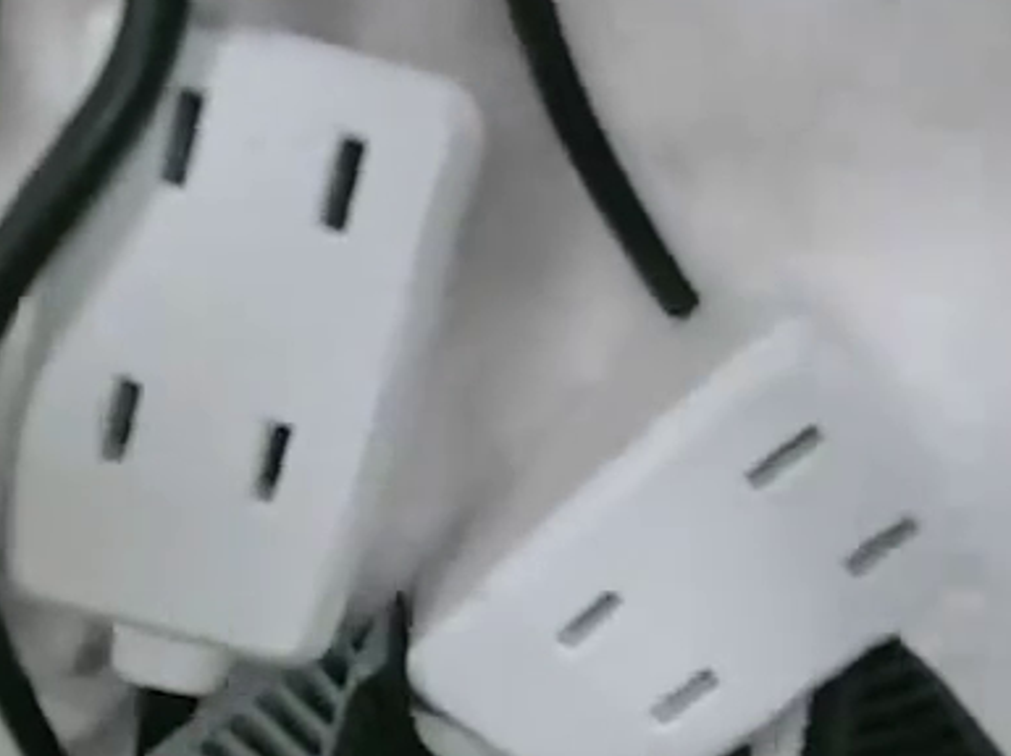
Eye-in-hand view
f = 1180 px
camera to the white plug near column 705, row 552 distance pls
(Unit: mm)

The camera is 100 mm from the white plug near column 705, row 552.

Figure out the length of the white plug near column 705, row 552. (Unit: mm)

47 mm, roughly.

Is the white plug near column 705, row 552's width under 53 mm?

Yes

